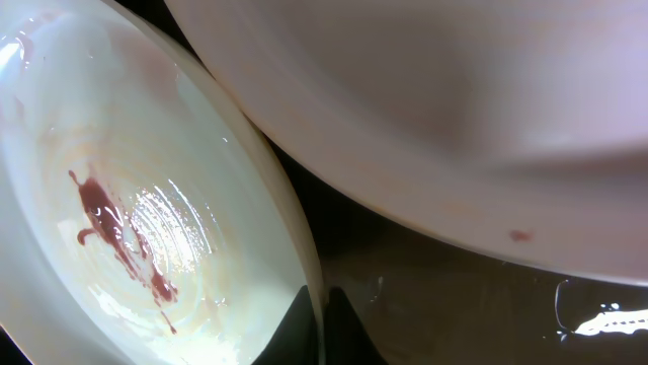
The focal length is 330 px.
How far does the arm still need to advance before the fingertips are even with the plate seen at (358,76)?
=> ~0.7 in
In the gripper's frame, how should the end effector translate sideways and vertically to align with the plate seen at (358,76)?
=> right by 0.4 in and up by 2.4 in
